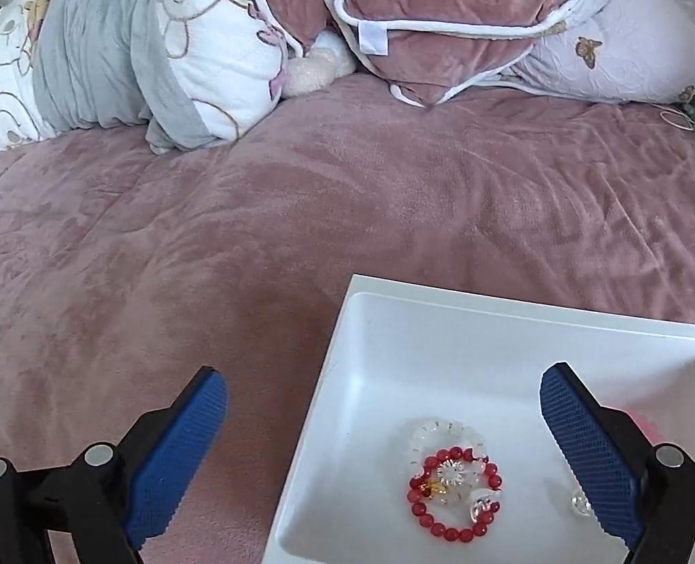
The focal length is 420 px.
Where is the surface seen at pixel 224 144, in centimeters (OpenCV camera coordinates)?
(-19.0, -20.5, 59.1)

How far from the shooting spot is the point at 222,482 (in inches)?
9.50

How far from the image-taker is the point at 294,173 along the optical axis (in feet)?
1.54

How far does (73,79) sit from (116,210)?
0.45 meters

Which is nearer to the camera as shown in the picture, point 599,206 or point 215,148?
point 599,206

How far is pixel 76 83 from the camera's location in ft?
2.20

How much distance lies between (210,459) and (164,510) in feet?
0.65

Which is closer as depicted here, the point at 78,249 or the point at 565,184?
the point at 78,249

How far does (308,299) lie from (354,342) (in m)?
0.09

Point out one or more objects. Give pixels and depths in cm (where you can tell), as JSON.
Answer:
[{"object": "bed", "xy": [173, 230], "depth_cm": 42.6}, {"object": "red bead bracelet", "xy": [454, 531]}, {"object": "white tray", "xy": [376, 318], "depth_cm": 26.5}, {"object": "clear charm", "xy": [581, 502]}]

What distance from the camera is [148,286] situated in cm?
36.2

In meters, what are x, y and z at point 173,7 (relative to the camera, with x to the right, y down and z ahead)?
(-0.269, -0.397, 0.479)

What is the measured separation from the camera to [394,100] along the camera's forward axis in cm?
66.2

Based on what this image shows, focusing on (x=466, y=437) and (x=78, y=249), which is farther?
(x=78, y=249)

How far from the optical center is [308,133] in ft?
1.76

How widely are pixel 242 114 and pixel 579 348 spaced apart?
0.54m

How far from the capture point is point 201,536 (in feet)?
0.70

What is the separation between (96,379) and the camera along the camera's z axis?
0.966 ft
